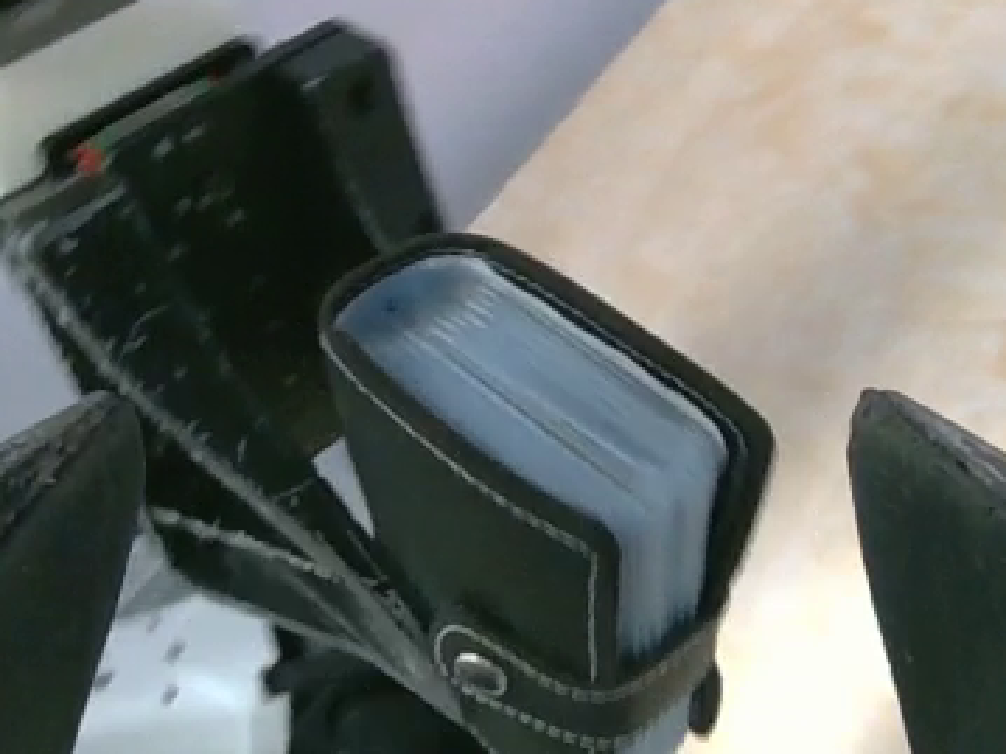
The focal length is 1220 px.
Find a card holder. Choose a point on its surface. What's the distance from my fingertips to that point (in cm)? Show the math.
Where the fingertips would meet: at (494, 414), depth ~ 14.9 cm
Card holder: at (564, 461), depth ~ 17.3 cm
Ahead = object depth - fingertip depth = 17.3 - 14.9 = 2.4 cm
Right of the fingertips ~ 0.9 cm
Down from the fingertips ~ 1.0 cm
Total distance = sqrt(ahead**2 + right**2 + down**2) = sqrt(2.4**2 + 0.9**2 + 1.0**2) = 2.8 cm
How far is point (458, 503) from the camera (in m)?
0.180
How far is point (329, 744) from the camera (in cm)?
48.1
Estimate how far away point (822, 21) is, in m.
0.655
